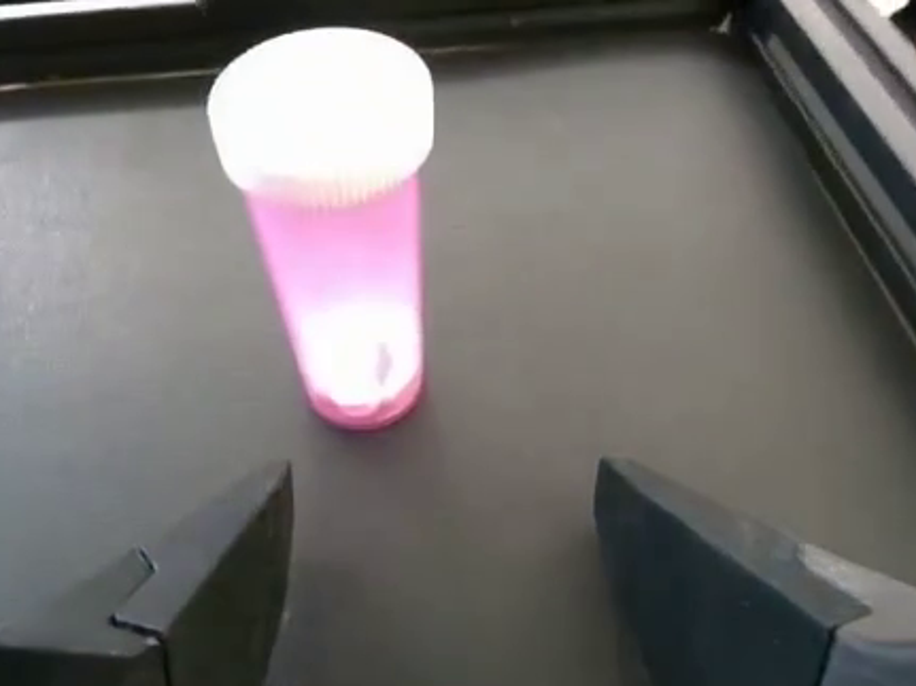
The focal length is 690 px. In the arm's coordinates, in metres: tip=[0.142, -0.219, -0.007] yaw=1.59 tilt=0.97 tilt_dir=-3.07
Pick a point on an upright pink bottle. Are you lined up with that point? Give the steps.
Upright pink bottle: at (332, 221)
Going straight down, the gripper lands at: (462, 514)
Error right in the picture ≈ -0.015 m
Error up in the picture ≈ 0.015 m
Picture right, in the arm's axes = (cos(yaw), sin(yaw)) = (cos(1.59), sin(1.59)) = (-0.019, 1.000)
Picture up, in the arm's axes = (-sin(yaw), cos(yaw)) = (-1.000, -0.019)
Move = error right * picture right + error up * picture up = -0.015 * (-0.019, 1.000) + 0.015 * (-1.000, -0.019) = (-0.015, -0.015) m
Target = tip + move = (0.142, -0.219) + (-0.015, -0.015) = (0.127, -0.234) m
Distance to move = sqrt((-0.015)^2 + (-0.015)^2) = 0.021 m
Lined up (within 0.02 m)? 0.021 >= 0.02, so no
